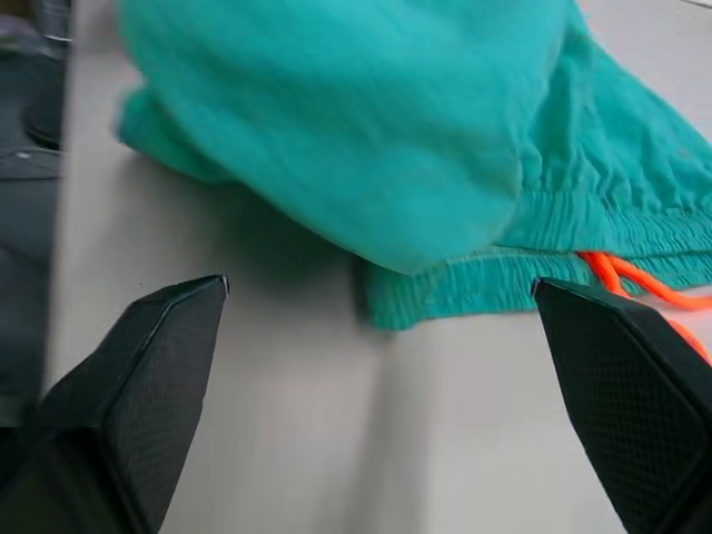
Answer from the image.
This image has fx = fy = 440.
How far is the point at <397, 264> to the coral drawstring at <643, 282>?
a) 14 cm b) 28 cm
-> a
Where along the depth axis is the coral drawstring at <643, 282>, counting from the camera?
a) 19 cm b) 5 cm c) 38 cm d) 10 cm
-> a
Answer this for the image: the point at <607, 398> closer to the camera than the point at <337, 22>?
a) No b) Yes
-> b
